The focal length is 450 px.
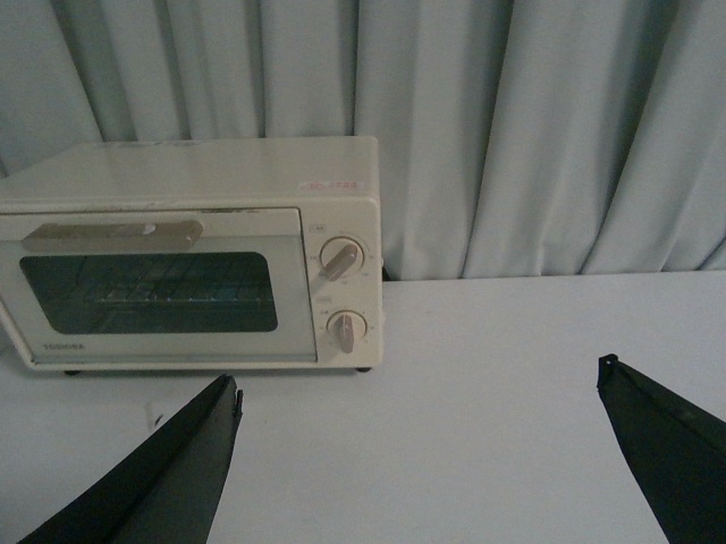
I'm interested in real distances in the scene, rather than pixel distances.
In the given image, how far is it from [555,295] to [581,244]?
0.239 feet

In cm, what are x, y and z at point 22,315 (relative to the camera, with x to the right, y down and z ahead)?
(-30.0, 3.4, 39.3)

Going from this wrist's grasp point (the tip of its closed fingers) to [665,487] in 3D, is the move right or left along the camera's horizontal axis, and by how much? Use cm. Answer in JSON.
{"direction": "right", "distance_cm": 4.7}

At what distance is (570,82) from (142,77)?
0.431 m

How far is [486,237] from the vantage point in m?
0.550

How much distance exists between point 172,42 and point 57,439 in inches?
15.31

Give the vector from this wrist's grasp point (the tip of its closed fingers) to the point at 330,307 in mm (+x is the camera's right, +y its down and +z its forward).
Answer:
(-34, 2, 266)

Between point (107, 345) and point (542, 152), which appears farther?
point (542, 152)

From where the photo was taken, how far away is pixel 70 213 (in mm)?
333

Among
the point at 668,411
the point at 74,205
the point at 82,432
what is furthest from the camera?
the point at 82,432

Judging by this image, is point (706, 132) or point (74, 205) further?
point (706, 132)

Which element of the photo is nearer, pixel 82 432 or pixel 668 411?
pixel 668 411

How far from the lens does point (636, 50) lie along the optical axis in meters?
0.446

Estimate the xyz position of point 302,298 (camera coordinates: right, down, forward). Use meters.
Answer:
(-0.050, 0.017, 0.367)

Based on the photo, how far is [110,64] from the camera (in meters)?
0.454

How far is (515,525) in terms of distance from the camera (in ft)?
1.077

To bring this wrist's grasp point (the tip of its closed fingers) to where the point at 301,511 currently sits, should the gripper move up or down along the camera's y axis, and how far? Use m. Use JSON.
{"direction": "down", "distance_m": 0.155}

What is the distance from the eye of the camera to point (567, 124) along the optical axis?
0.471 metres

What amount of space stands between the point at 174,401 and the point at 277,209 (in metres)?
0.232

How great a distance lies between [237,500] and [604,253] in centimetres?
51.0

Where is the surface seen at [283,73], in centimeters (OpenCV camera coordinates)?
(-8.0, -20.3, 44.6)

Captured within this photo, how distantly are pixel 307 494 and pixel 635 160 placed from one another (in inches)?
18.87

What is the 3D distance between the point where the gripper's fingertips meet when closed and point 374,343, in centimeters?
28.7

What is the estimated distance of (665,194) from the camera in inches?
20.45

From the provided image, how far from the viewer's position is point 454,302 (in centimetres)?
57.5

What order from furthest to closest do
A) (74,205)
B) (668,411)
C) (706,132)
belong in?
(706,132) > (74,205) > (668,411)

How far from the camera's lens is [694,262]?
600mm
